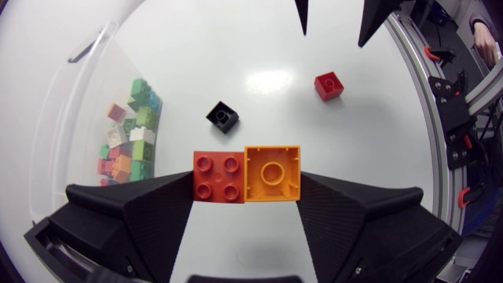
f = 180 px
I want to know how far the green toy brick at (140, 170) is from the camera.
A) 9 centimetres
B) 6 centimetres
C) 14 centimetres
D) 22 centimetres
D
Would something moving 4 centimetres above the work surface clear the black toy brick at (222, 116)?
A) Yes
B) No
A
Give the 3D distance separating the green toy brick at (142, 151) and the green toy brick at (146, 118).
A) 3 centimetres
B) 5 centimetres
B
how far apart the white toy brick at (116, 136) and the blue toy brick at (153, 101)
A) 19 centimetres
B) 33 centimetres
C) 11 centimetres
C
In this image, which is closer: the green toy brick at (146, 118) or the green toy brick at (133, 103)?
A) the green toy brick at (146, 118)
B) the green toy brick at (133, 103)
B
